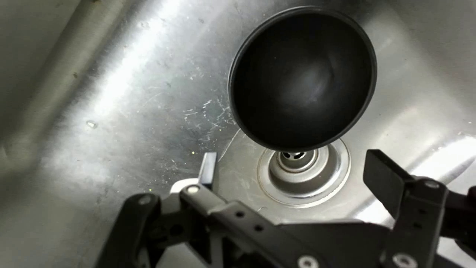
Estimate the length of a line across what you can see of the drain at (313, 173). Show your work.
Real size ≈ 11.7 cm
Opposite edges: (258, 181), (349, 169)
Size in the image = √((349 − 258)² + (181 − 169)²) = 92 px
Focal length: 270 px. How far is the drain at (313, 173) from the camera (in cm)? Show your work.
Depth = focal length × real size ÷ size in the image = 270 × 11.7 ÷ 92 = 34.3 cm
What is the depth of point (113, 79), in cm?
26.4
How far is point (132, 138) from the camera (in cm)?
29.4
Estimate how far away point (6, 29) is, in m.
0.179
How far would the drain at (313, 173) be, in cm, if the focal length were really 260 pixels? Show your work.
Depth = focal length × real size ÷ size in the image = 260 × 11.7 ÷ 92 = 33.1 cm
